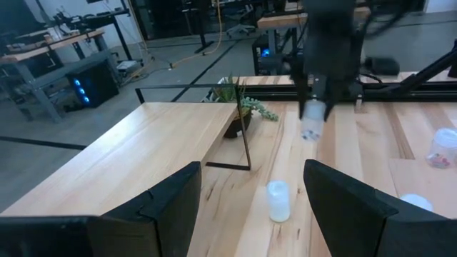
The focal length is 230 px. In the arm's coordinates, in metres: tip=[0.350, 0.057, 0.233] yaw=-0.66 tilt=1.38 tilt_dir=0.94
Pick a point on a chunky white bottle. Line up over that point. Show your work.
Chunky white bottle: at (276, 186)
Where the gripper would land: below the picture
Gap right in the picture ~ 0.031 m
Gap up in the picture ~ 0.164 m
Picture right, in the arm's axes = (cos(yaw), sin(yaw)) = (cos(-0.66), sin(-0.66)) = (0.790, -0.613)
Picture up, in the arm's axes = (-sin(yaw), cos(yaw)) = (0.613, 0.790)
Move = gap right * picture right + gap up * picture up = 0.031 * (0.790, -0.613) + 0.164 * (0.613, 0.790) = (0.125, 0.111) m
New position = tip + move = (0.350, 0.057) + (0.125, 0.111) = (0.475, 0.168) m
Length of the move = sqrt(0.125**2 + 0.111**2) = 0.167 m
Lined up to begin with (within 0.02 m)? 0.167 >= 0.02, so no
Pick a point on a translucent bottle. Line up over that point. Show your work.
Translucent bottle: at (315, 106)
Where the gripper would land: below the picture
Gap right in the picture ~ 0.105 m
Gap up in the picture ~ 0.237 m
Picture right, in the arm's axes = (cos(yaw), sin(yaw)) = (cos(-0.66), sin(-0.66)) = (0.790, -0.613)
Picture up, in the arm's axes = (-sin(yaw), cos(yaw)) = (0.613, 0.790)
Move = gap right * picture right + gap up * picture up = 0.105 * (0.790, -0.613) + 0.237 * (0.613, 0.790) = (0.228, 0.123) m
New position = tip + move = (0.350, 0.057) + (0.228, 0.123) = (0.578, 0.180) m
Length of the move = sqrt(0.228**2 + 0.123**2) = 0.259 m
Lined up to begin with (within 0.02 m)? 0.259 >= 0.02, so no
